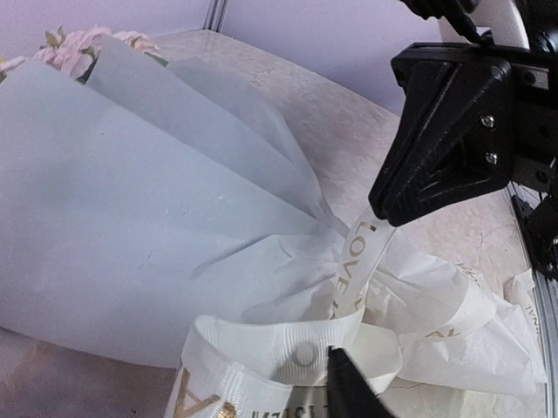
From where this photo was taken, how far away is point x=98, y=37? The estimated depth of point x=98, y=37 from the camera is 21.5 cm.
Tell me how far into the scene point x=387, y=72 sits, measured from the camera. From the lens, point x=387, y=72 is about 56.5 cm away.
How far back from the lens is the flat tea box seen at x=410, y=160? I can't find the flat tea box in this picture.
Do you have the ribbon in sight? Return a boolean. true
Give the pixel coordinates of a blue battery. No blue battery in view, so I can't say.
